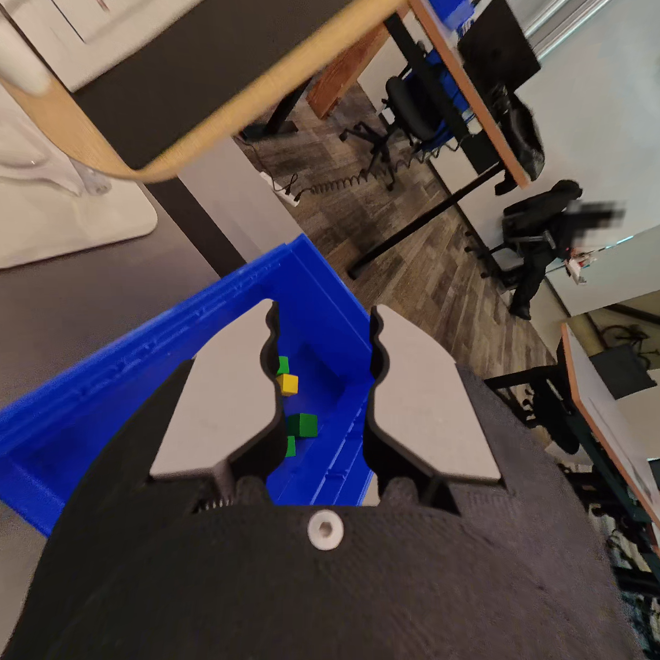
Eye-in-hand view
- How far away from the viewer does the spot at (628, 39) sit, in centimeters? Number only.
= 263.5
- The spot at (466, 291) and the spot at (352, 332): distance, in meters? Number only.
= 3.224
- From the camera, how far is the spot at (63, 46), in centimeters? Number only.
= 13.4
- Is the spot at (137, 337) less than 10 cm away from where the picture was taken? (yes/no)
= No.
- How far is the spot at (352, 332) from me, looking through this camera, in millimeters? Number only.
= 367
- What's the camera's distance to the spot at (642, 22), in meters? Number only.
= 2.557
